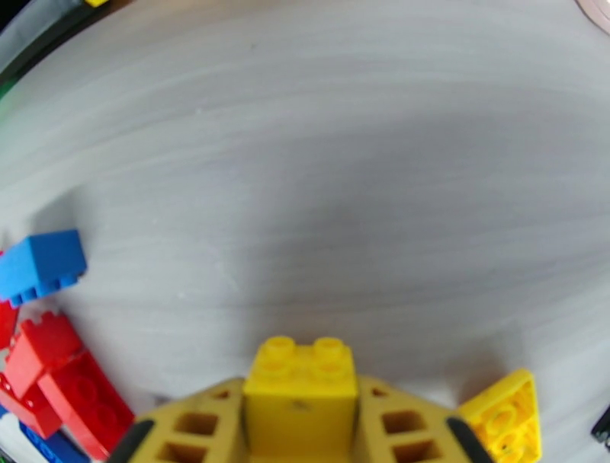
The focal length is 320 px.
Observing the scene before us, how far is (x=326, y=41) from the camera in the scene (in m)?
0.096

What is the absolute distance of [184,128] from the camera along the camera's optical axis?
105 mm

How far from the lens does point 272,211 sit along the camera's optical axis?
0.104 m

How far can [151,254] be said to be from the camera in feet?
0.365

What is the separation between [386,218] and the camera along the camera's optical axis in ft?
0.330

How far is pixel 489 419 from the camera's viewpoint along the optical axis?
0.084 metres

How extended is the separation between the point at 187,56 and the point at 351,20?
2.48 inches

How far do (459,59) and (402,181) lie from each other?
0.054 metres

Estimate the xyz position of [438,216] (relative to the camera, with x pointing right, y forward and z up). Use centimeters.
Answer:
(4.5, 9.8, 0.6)

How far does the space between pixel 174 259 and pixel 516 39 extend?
16.5 centimetres

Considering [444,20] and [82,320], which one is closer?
[444,20]

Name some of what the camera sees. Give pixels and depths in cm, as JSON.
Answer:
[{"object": "small yellow brick", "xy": [303, 369], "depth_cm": 8.4}, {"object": "blue block", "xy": [42, 265], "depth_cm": 8.9}, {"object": "desk", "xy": [343, 190], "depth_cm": 10.1}]

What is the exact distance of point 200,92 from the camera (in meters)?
0.103

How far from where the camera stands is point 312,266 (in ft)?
0.343

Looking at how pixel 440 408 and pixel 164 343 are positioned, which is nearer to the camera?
pixel 440 408

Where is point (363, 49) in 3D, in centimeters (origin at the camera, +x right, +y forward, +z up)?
(2.1, 9.5, 6.4)

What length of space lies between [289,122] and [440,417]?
3.85 inches

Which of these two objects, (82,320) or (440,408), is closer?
(440,408)
